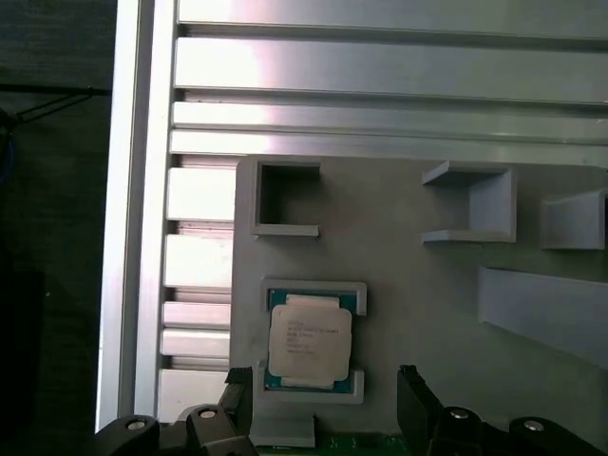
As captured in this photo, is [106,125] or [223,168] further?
[106,125]

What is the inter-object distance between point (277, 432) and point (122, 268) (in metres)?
0.129

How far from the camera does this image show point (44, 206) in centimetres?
108.5

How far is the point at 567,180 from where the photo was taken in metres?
0.217

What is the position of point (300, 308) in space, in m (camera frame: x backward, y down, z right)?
(-0.201, 0.041, -0.001)

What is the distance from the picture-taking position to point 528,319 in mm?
171

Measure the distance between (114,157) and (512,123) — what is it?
0.240 m

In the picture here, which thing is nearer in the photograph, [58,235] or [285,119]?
[285,119]

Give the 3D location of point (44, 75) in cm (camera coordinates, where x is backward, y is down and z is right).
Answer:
(-111.2, -46.7, -77.0)

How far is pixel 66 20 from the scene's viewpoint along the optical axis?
1.119 metres

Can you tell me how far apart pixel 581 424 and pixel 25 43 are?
59.09 inches

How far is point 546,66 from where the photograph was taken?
22.6 centimetres

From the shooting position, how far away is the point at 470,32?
0.742 ft

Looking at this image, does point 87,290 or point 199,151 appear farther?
point 87,290

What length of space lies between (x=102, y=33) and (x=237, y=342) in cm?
124.6

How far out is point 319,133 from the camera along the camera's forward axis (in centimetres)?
22.7

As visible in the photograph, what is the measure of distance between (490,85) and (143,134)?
21.2 centimetres

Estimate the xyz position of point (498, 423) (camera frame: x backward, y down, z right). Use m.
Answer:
(-0.213, 0.109, 0.112)

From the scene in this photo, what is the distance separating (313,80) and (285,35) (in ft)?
0.112

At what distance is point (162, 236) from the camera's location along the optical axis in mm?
225

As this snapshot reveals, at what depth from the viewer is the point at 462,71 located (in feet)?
0.741
